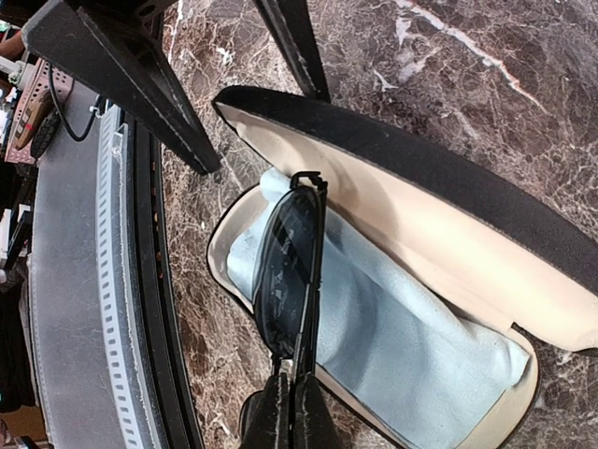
distance from the surface at (x=405, y=250) to the surface at (x=396, y=426) is roughly 69 millimetres
distance from the surface at (x=467, y=157) to the surface at (x=426, y=389) is roughly 95 millimetres
distance from the surface at (x=314, y=187) to the surface at (x=137, y=159) is roughly 222 millimetres
Relative to the camera, the surface at (x=396, y=426) sits at a depth of 103 millimetres.
By my estimate, the surface at (x=314, y=187) is 115 millimetres from the camera.
Depth comparison of the surface at (x=162, y=19) and the surface at (x=405, y=250): the farther is the surface at (x=162, y=19).
The estimated depth of the surface at (x=467, y=157) from the camera is 120 millimetres.
Looking through the camera, the surface at (x=426, y=389) is about 102 millimetres away.
